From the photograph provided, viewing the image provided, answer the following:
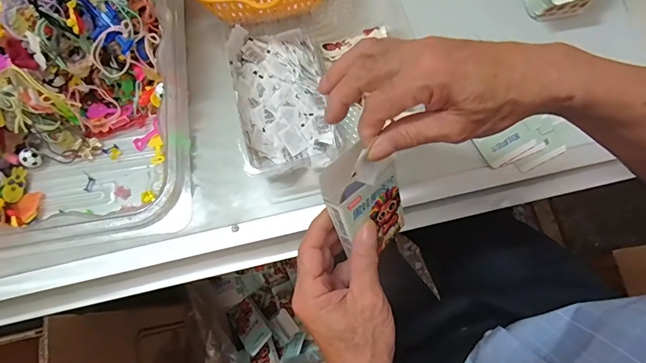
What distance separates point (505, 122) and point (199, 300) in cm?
71.6

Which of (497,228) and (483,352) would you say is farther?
(497,228)

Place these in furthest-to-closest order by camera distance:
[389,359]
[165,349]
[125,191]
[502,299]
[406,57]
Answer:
[165,349] → [502,299] → [125,191] → [389,359] → [406,57]

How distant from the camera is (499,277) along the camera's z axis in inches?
20.26

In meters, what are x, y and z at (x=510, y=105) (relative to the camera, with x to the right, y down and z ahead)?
(0.123, -0.050, 0.252)

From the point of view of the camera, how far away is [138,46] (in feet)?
1.416

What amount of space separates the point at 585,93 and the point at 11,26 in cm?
53.2

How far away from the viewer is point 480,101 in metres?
0.245

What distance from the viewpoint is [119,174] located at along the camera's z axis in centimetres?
44.8

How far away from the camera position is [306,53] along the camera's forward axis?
0.466m

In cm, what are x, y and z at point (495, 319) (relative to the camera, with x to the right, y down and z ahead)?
(22.5, 18.0, 49.9)

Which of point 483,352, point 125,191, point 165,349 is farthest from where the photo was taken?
point 165,349

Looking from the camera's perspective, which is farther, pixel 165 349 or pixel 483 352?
pixel 165 349

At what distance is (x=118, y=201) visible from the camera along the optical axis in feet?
1.452

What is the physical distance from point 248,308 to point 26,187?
0.574 metres

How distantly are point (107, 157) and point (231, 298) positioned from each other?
561 millimetres

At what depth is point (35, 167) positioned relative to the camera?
17.74 inches

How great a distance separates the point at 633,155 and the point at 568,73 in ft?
0.333

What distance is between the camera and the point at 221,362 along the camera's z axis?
74.5 cm

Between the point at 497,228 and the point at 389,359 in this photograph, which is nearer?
the point at 389,359

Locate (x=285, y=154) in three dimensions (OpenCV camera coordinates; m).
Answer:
(-0.042, -0.031, 0.434)

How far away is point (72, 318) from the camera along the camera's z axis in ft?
1.459
